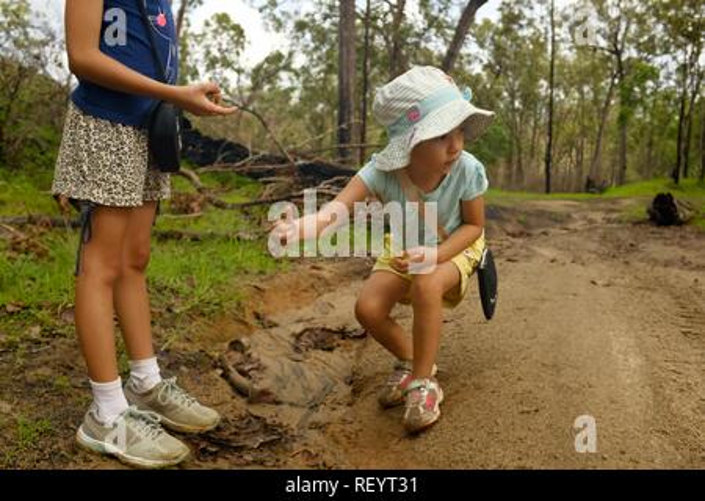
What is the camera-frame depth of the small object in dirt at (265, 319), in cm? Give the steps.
Opposite edges: (253, 311), (277, 326)
Actual size across the line of sight ≈ 15.8 cm
Size in the image = √((277 - 253)² + (326 - 311)²) = 28 px
Focal length ≈ 680 px
Depth = focal length · actual size / size in the image = 680 · 15.8 / 28 = 383.7 cm
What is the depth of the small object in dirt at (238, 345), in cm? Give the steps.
Opposite edges: (227, 345), (249, 345)
Actual size across the line of sight ≈ 10.1 cm
Size in the image = 249 - 227 = 22 px
Depth = focal length · actual size / size in the image = 680 · 10.1 / 22 = 312.2 cm
